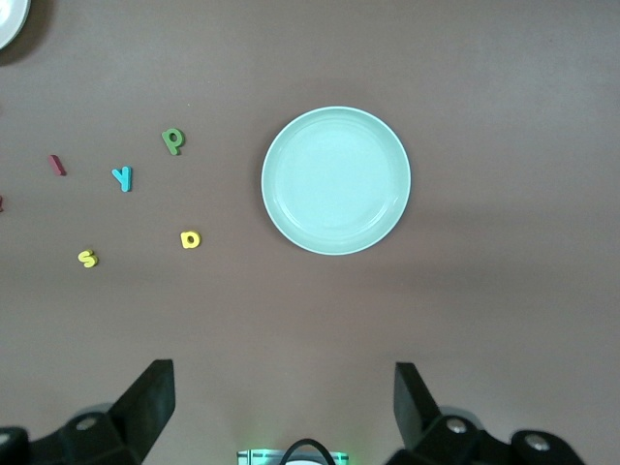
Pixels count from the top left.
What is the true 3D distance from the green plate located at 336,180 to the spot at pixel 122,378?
47.6 centimeters.

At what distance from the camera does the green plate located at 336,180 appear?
51.7 centimeters.

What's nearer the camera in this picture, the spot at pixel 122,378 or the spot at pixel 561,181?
The spot at pixel 561,181.

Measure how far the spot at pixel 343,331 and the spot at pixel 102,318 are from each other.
37.8 centimeters.

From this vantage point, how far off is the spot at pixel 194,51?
47.2 centimeters.

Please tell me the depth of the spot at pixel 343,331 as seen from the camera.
59.1 centimeters.

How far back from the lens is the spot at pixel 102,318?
58.1 centimeters.

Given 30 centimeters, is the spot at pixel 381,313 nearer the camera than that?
No.

